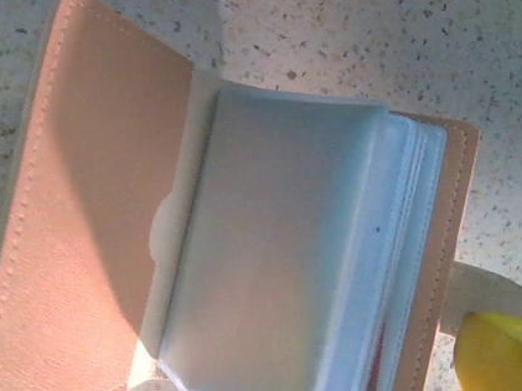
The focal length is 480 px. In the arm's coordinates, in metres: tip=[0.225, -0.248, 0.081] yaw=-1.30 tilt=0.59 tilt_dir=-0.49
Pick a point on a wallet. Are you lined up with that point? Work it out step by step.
Wallet: pixel (230, 289)
Where the gripper would land: (146, 269)
Error right in the picture ~ 0.021 m
Error up in the picture ~ -0.006 m
Picture right, in the arm's axes = (cos(yaw), sin(yaw)) = (cos(-1.30), sin(-1.30)) = (0.267, -0.964)
Picture up, in the arm's axes = (-sin(yaw), cos(yaw)) = (0.964, 0.267)
Move = error right * picture right + error up * picture up = 0.021 * (0.267, -0.964) + (-0.006) * (0.964, 0.267) = (0.000, -0.022) m
Target = tip + move = (0.225, -0.248) + (0.000, -0.022) = (0.225, -0.270) m
Distance to move = sqrt(0.000**2 + (-0.022)**2) = 0.022 m
Lined up (within 0.02 m)? 0.022 >= 0.02, so no
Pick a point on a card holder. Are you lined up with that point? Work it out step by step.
Card holder: pixel (119, 113)
Where the gripper would land: (146, 269)
Error right in the picture ~ -0.010 m
Error up in the picture ~ 0.043 m
Picture right, in the arm's axes = (cos(yaw), sin(yaw)) = (cos(-1.30), sin(-1.30)) = (0.267, -0.964)
Picture up, in the arm's axes = (-sin(yaw), cos(yaw)) = (0.964, 0.267)
Move = error right * picture right + error up * picture up = -0.010 * (0.267, -0.964) + 0.043 * (0.964, 0.267) = (0.039, 0.021) m
Target = tip + move = (0.225, -0.248) + (0.039, 0.021) = (0.264, -0.227) m
Distance to move = sqrt(0.039**2 + 0.021**2) = 0.044 m
Lined up (within 0.02 m)? 0.044 >= 0.02, so no
